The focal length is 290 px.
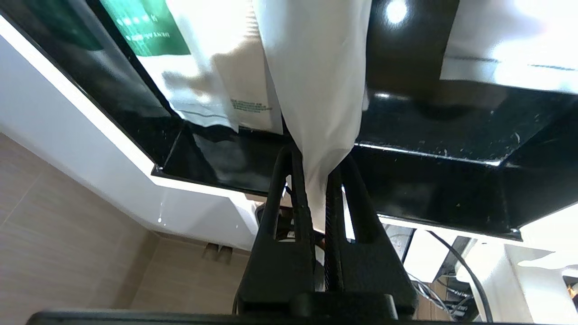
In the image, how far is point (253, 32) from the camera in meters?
0.118

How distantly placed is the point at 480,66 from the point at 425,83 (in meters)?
0.024

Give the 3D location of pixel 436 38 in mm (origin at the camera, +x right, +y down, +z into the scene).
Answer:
(56, -49, 110)

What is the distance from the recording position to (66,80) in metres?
0.118

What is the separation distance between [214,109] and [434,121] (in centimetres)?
11.8

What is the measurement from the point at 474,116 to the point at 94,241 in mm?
1457

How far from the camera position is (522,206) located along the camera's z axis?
5.80 inches

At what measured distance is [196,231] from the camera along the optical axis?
124.6cm

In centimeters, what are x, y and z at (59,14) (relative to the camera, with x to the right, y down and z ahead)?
(-8.6, -5.8, 11.1)

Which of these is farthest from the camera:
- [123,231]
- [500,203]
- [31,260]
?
[123,231]

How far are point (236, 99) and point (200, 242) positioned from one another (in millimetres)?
1443

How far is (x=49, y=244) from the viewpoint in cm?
107.6

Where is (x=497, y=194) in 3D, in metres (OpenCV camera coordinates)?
(0.115, 0.015, 0.160)

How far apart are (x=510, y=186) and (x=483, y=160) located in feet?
0.061

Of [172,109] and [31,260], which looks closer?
[172,109]

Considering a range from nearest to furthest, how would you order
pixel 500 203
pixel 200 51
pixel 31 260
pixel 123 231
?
pixel 200 51
pixel 500 203
pixel 31 260
pixel 123 231

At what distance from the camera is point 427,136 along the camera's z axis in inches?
6.28

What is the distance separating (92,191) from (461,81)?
1.400 metres

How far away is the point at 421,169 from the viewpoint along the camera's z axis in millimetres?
169

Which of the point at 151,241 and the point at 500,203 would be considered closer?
the point at 500,203

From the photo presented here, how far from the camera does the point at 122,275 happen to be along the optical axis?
53.98 inches

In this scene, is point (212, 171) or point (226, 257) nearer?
point (212, 171)

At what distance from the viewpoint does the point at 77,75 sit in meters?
0.120
